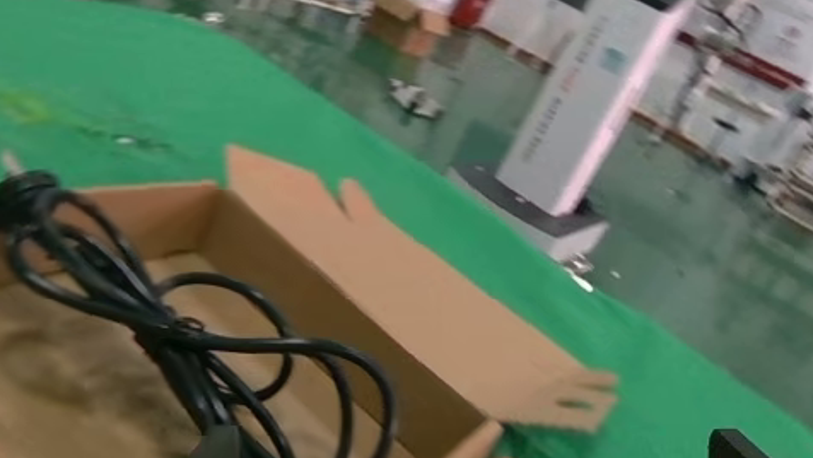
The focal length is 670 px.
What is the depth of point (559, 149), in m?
2.494
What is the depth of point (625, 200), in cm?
438.6
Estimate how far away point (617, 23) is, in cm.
237.9
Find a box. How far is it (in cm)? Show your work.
Pixel: (407, 26)
Opposite edges: (375, 8), (438, 41)
Size in the image = sqrt((438 - 375)**2 + (41 - 8)**2) = 71 px
True size ~ 60.4 cm
Depth = focal length * true size / size in the image = 670 * 60.4 / 71 = 570.0 cm
